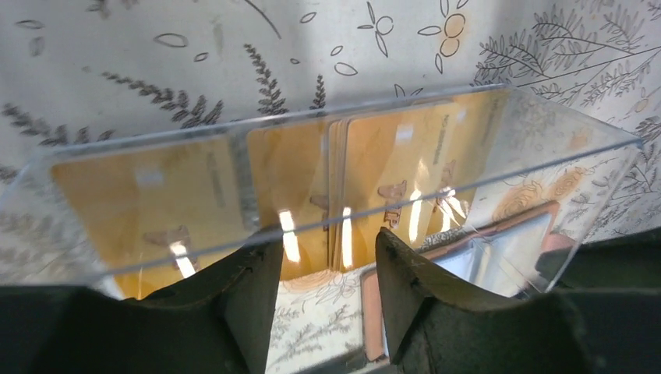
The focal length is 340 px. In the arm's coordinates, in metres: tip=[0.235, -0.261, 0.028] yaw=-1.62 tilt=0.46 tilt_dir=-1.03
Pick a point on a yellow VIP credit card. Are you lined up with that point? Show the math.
Yellow VIP credit card: pixel (152, 198)
Going straight down, the gripper lands at: (320, 220)
Offset right in the picture ~ -0.064 m
Offset up in the picture ~ 0.028 m
Picture right, in the arm's axes = (cos(yaw), sin(yaw)) = (cos(-1.62), sin(-1.62)) = (-0.049, -0.999)
Picture up, in the arm's axes = (-sin(yaw), cos(yaw)) = (0.999, -0.049)
Move = offset right * picture right + offset up * picture up = -0.064 * (-0.049, -0.999) + 0.028 * (0.999, -0.049) = (0.031, 0.063) m
New position = tip + move = (0.235, -0.261) + (0.031, 0.063) = (0.266, -0.198) m
Distance to move = sqrt(0.031**2 + 0.063**2) = 0.070 m
Lined up (within 0.02 m)? 0.070 >= 0.02, so no
